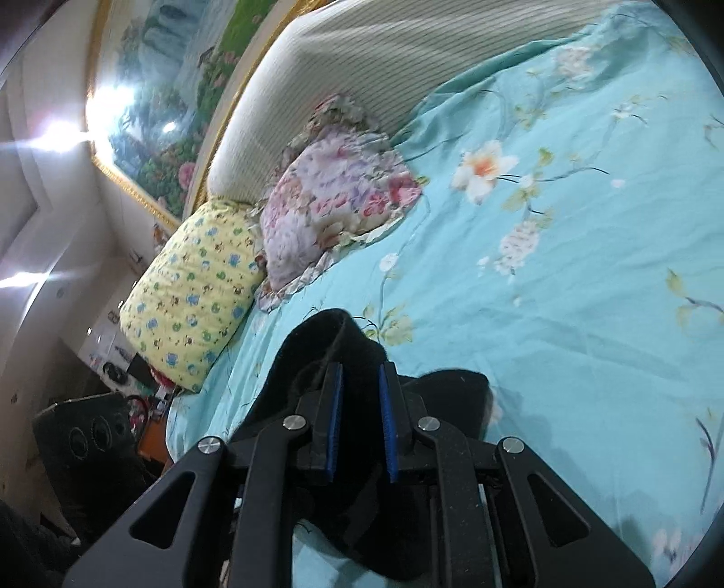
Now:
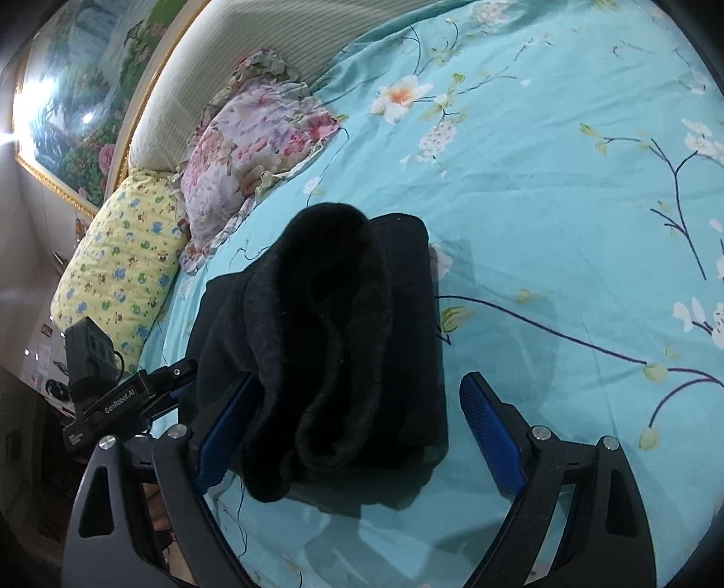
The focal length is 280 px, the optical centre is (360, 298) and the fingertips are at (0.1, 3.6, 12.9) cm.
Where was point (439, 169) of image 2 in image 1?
[513, 294]
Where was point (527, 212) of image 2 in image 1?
[585, 390]
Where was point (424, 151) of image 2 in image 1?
[503, 257]
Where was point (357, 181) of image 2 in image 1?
[433, 276]
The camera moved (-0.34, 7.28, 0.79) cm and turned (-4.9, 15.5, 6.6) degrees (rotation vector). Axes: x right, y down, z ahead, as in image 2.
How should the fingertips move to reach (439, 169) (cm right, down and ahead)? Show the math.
Match in image 1: (513, 294)
Lens distortion: too large to triangulate
Depth ≈ 20.0 cm
Right of the camera ≈ 6.3 cm
Down from the camera ≈ -10.3 cm
From the fingertips = (right, down, depth) - fingertips = (6.3, -10.3, 20.0) - (0.1, 3.6, 12.9) = (6.2, -13.9, 7.1) cm
Is that point where the fingertips would close? no
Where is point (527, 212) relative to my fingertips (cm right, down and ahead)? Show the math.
Match in image 1: (585, 390)
Lens distortion: too large to triangulate
Depth ≈ 12.8 cm
Right of the camera ≈ 9.2 cm
Down from the camera ≈ -4.7 cm
From the fingertips = (right, down, depth) - fingertips = (9.2, -4.7, 12.8) - (0.1, 3.6, 12.9) = (9.1, -8.3, -0.1) cm
Is that point where the fingertips would close? no
